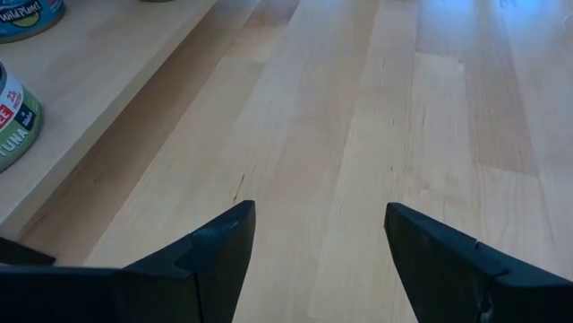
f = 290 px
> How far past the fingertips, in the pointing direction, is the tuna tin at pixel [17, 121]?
2.4 in
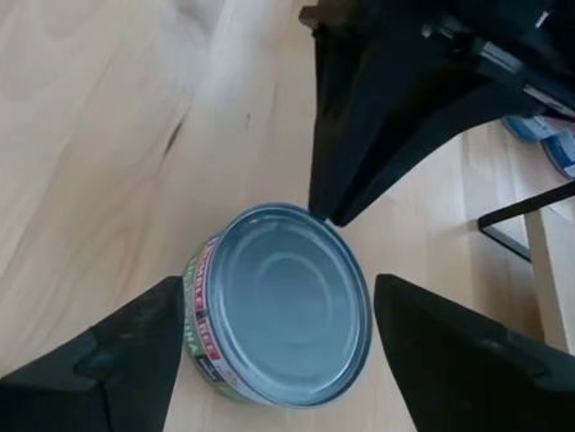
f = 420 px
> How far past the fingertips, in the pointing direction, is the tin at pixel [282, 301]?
2.1 in
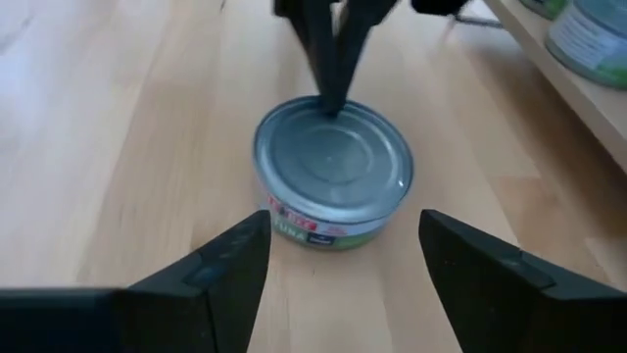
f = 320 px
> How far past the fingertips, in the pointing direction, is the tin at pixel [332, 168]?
2.5 in
